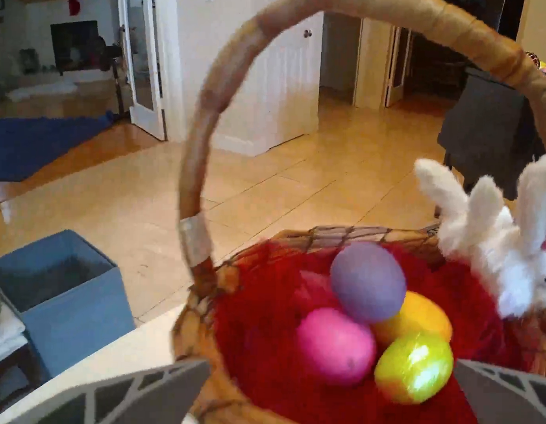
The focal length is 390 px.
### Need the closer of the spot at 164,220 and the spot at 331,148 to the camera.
The spot at 164,220.

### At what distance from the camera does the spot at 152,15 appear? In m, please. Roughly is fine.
About 3.2 m.

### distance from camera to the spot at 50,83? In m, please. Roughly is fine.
About 5.0 m.

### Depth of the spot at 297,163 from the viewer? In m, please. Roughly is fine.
About 3.1 m.

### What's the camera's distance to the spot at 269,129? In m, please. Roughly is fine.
About 3.3 m.

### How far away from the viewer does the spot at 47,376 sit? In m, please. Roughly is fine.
About 1.1 m.

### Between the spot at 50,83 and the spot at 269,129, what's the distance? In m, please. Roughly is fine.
About 3.5 m.

